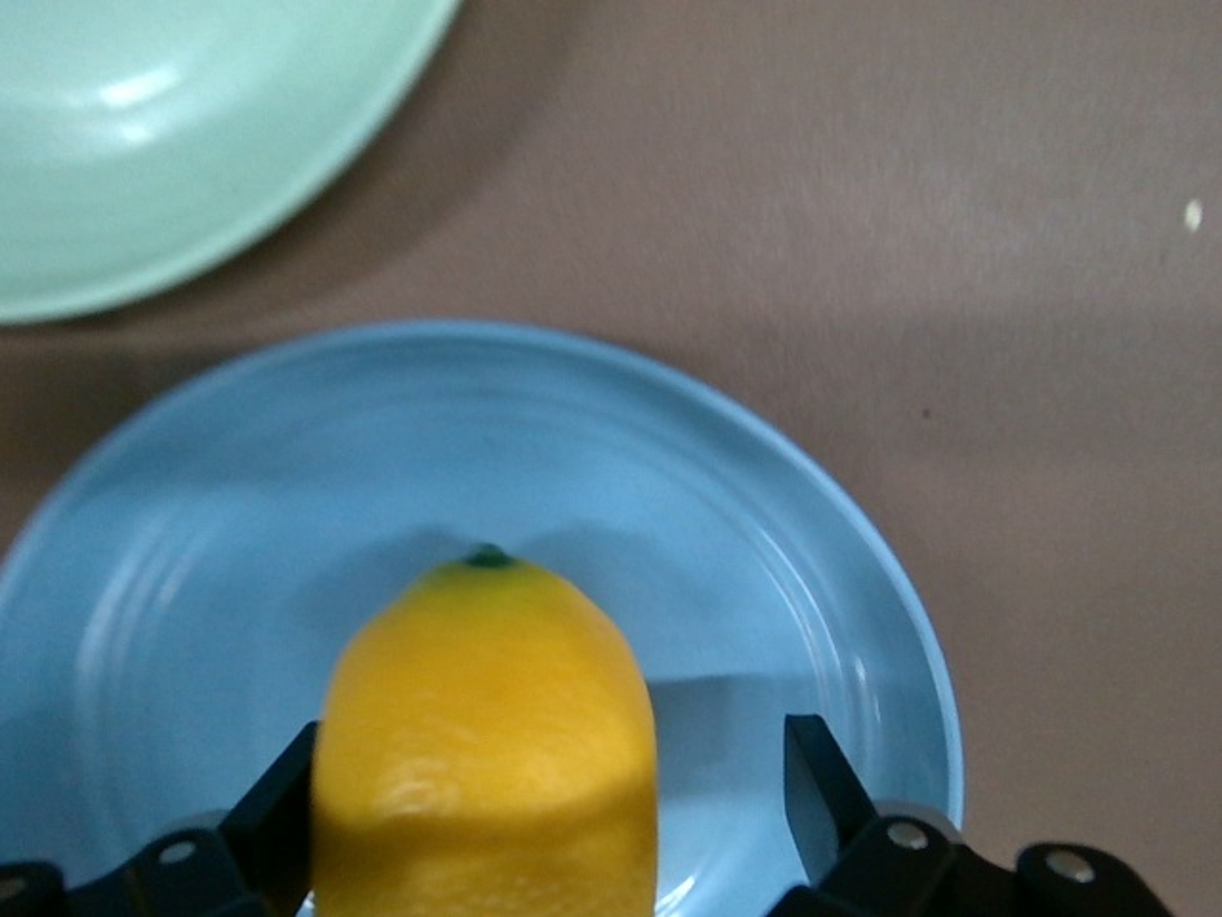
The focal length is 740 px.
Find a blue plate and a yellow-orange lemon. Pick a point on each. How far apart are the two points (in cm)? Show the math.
Blue plate: at (669, 478), depth: about 15.8 cm
Yellow-orange lemon: at (487, 746), depth: about 11.1 cm
Offset across the image: about 5.0 cm
Depth offset = 15.8 - 11.1 = 4.7 cm
Straight-line distance = sqrt(offset across the image^2 + depth offset^2) = sqrt(5.0^2 + 4.7^2) = 6.9 cm
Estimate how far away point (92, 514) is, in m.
0.15
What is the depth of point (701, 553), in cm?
15.9
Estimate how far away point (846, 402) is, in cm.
15.9
